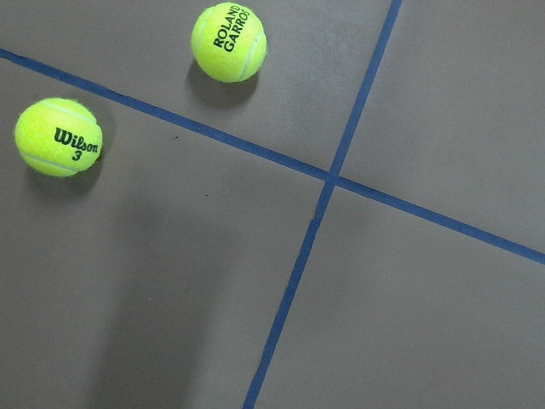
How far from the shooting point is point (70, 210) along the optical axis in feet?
1.239

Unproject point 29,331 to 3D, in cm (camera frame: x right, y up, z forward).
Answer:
(-22.8, -12.0, 36.7)

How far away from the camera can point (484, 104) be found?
1.326 ft

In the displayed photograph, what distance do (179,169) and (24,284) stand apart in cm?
18.0

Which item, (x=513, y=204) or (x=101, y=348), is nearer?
(x=101, y=348)

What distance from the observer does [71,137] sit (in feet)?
1.069

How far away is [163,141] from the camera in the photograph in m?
0.387

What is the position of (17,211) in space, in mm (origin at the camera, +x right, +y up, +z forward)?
(-245, -8, 376)

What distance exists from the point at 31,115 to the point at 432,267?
0.385m

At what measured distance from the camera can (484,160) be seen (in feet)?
1.309

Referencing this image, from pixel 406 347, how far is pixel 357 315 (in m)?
0.057

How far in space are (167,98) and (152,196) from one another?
0.099 metres

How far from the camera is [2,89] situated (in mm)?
385

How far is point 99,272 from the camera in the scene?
0.374m

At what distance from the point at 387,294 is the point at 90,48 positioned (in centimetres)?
38.1

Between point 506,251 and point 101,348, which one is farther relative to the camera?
point 506,251

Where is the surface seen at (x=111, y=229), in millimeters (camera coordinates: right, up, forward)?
(-156, -25, 378)

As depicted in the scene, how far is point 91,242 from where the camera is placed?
37.6 centimetres

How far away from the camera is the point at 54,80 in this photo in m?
0.387

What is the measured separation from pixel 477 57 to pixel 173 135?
32.2 cm

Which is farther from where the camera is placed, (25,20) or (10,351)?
(25,20)
